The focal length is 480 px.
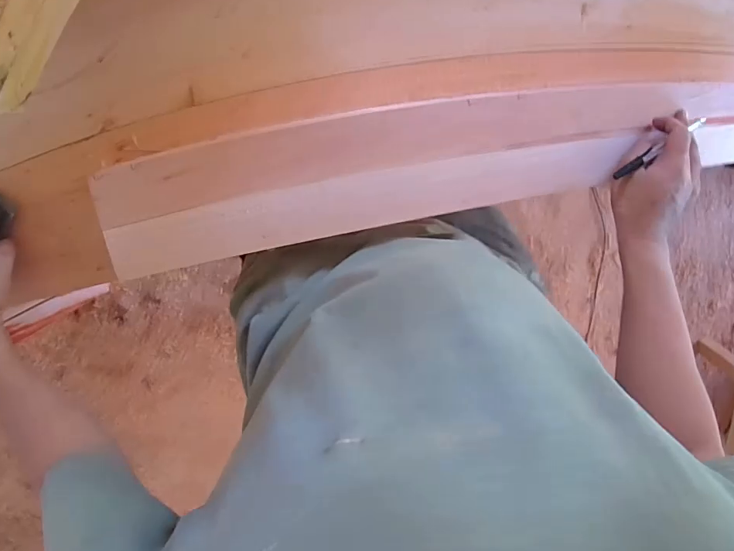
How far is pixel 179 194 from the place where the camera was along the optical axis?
1.262 ft

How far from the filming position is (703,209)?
1.53 metres

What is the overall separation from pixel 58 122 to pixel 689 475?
1.865ft

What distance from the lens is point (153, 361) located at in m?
1.37

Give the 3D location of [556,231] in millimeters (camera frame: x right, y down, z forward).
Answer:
(615, -138, 1451)

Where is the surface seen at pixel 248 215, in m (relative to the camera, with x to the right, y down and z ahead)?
(-0.103, -0.052, 0.405)

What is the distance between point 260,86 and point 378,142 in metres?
0.12

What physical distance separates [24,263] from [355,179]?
370 millimetres

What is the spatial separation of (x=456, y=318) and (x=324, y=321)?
0.327 ft

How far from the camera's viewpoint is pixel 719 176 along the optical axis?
143.5 cm

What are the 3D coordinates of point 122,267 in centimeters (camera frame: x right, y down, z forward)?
(-22.5, -0.6, 39.8)

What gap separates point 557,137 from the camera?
0.42 metres

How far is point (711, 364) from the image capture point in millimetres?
1753

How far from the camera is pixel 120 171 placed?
1.200 feet

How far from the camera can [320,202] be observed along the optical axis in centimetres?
41.2

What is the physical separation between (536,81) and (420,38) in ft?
0.44

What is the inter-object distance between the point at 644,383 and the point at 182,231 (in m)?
0.43

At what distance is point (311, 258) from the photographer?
1.515 ft
